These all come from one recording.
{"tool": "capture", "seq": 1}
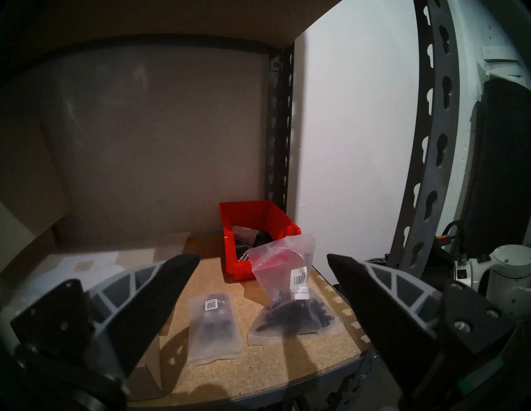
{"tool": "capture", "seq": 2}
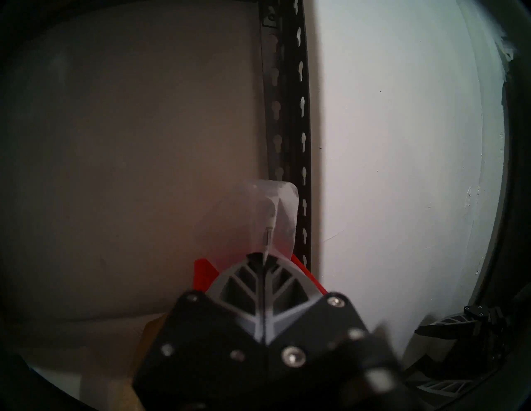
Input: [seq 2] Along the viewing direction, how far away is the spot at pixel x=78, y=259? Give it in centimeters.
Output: 20.3 cm
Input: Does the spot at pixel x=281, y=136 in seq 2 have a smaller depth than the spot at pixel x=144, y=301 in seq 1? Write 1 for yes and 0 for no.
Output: 0
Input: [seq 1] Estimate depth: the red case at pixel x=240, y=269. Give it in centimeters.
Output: 25.4 cm
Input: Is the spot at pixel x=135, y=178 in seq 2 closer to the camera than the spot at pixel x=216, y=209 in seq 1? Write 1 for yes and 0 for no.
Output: 1
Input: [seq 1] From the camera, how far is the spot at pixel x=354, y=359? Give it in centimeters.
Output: 16.7 cm
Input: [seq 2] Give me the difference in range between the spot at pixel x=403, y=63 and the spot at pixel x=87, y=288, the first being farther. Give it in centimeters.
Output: 7.6 cm
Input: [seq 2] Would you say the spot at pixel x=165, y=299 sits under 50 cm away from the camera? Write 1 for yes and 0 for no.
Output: 1
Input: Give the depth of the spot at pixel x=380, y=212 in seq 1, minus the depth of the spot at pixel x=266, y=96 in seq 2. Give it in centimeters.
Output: 35.5 cm
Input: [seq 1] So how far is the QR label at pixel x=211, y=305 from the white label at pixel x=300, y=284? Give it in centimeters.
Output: 10.7 cm
